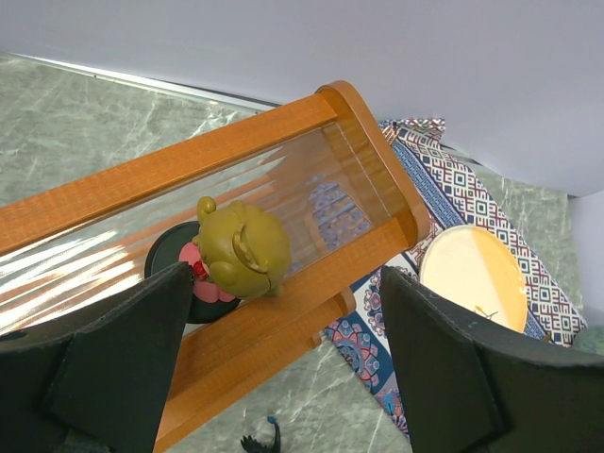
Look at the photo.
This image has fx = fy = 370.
Question: Which way, and how far, should the hand shift sideways to be centered on the big-headed blond doll at (242, 249)? Reply in plain English.
Answer: The sideways correction needed to align the end effector with the big-headed blond doll at (242, 249) is 1.5cm left.

